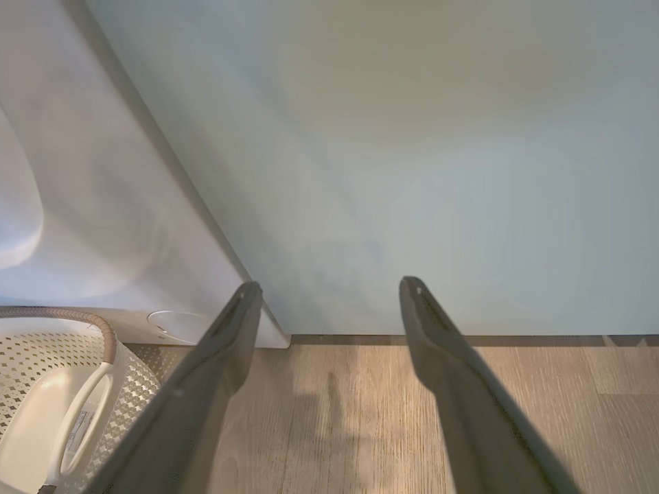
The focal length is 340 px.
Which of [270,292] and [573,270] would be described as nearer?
[573,270]

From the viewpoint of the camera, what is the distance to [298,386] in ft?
1.460

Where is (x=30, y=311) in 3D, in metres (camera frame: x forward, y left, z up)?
(0.411, 0.377, -0.082)

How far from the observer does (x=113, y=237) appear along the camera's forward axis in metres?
0.270

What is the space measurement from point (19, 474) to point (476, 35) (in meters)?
0.672

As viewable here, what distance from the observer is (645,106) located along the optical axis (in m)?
0.155

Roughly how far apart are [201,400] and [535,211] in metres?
0.226

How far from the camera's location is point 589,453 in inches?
13.83

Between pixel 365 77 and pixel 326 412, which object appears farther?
pixel 326 412

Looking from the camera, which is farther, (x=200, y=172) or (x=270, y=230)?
(x=270, y=230)

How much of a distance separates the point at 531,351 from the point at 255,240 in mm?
390

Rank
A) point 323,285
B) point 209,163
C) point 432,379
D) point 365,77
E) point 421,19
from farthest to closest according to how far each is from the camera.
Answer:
point 323,285, point 209,163, point 365,77, point 421,19, point 432,379

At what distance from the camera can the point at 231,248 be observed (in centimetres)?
27.7

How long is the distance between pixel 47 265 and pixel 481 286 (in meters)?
0.408

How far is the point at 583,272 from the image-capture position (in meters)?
0.266

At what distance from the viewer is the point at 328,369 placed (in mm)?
454

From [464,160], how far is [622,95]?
77mm

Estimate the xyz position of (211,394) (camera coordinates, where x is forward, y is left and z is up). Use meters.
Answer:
(0.069, 0.024, -0.031)

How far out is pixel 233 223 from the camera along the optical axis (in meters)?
0.246

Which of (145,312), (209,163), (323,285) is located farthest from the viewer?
(145,312)

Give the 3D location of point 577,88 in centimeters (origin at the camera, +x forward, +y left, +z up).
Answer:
(15.2, -11.6, 7.4)

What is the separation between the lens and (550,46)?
0.456 ft

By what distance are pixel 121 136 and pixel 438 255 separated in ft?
0.748
